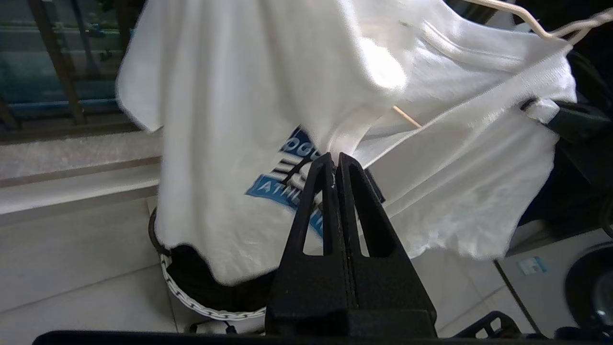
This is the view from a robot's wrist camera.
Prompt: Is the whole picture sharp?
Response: No, parts of it look blurry, including the white fabric.

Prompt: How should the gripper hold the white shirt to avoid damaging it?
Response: Pinch the fabric gently, without yanking

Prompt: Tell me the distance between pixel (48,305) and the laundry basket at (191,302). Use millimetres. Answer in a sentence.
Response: They're about 506 mm apart.

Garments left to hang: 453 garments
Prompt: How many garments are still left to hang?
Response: 453 garments

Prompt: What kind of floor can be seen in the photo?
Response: The floor is covered in light-coloured tiles.

